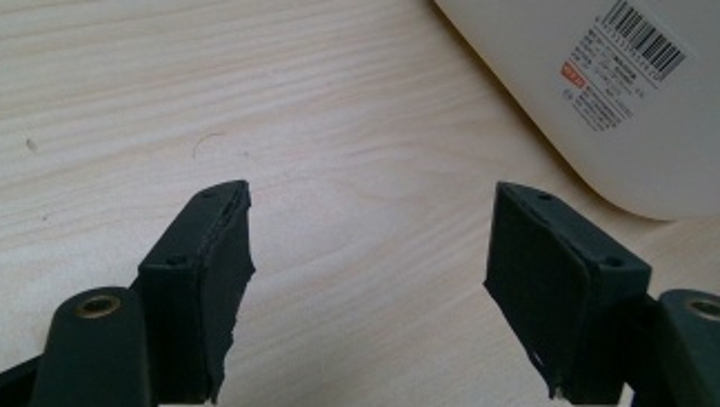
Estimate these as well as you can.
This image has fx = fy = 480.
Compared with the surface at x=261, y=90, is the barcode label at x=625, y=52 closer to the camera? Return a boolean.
True

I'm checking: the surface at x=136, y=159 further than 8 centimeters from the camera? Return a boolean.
True

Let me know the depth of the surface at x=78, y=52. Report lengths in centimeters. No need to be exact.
Maybe 17 centimeters.

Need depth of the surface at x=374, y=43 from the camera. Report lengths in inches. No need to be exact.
The depth is 8 inches.

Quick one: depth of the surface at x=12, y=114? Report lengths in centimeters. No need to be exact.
It's about 16 centimeters away.

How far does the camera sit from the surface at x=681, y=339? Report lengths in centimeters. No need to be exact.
6 centimeters, roughly.

